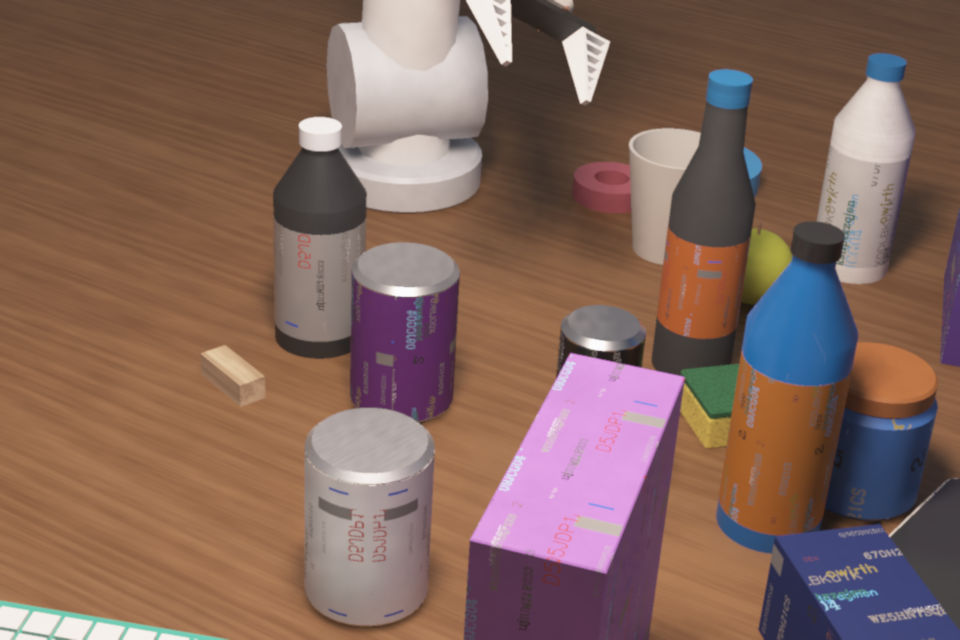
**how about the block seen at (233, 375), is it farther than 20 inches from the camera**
Yes.

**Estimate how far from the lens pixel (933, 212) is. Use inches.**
57.7 inches.

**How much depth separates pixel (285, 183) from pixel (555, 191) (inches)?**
12.7 inches.

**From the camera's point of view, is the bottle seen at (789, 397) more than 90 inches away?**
No.

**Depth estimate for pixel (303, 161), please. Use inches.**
44.5 inches.

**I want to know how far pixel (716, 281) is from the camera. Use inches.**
44.9 inches.

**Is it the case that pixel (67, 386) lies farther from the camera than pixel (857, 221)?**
No.

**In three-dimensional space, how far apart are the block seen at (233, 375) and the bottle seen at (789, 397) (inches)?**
15.7 inches.

